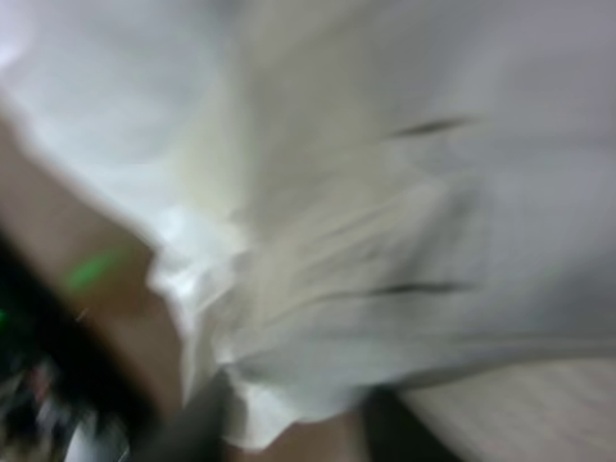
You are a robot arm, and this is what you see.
Prompt: How much larger is the depth of the spot at column 16, row 324 than that of the spot at column 171, row 371 in centimeters? Round it. Format: JSON
Response: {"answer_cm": 5}

Prompt: I need to know: is the spot at column 8, row 343 nearer the camera than the spot at column 132, row 325 is? Format: JSON
Response: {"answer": false}

Prompt: Please tell me the depth of the spot at column 81, row 426 as seen from the camera. Report lengths in centimeters. Round it. Format: JSON
Response: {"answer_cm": 28}

Prompt: camera to the spot at column 22, row 158 longer than camera to the spot at column 46, row 404? Format: JSON
Response: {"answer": false}

Prompt: Measure the straight-line distance from the spot at column 46, row 404 to the spot at column 8, row 343. Report lengths in centimeters. Round it. Format: JSON
Response: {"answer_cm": 5}

